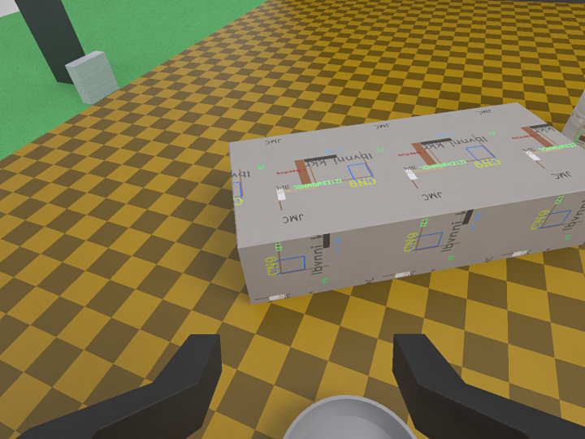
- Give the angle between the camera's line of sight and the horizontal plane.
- 44 degrees
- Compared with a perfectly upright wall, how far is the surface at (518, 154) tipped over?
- 90 degrees
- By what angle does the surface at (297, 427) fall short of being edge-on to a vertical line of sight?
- 14 degrees
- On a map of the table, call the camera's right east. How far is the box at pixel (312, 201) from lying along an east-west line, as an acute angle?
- 10 degrees
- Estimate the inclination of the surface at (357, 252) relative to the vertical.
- 0 degrees
